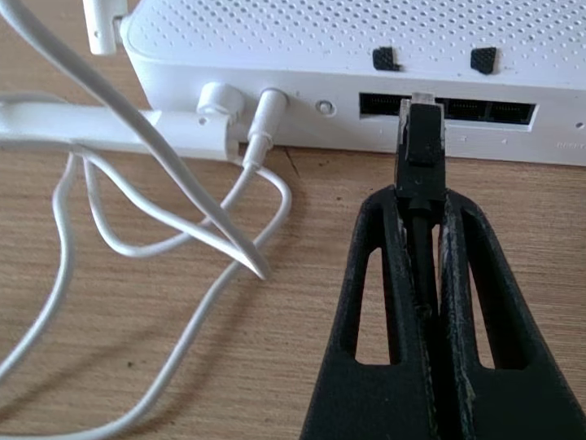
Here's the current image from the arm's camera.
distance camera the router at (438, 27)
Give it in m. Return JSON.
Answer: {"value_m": 0.16}
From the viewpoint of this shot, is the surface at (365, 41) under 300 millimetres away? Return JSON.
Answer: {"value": true}
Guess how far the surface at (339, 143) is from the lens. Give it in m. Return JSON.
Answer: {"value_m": 0.18}
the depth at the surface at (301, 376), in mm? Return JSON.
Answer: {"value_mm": 137}
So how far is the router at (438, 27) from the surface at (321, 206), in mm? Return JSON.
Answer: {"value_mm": 66}
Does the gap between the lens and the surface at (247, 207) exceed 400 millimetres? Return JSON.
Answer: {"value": false}
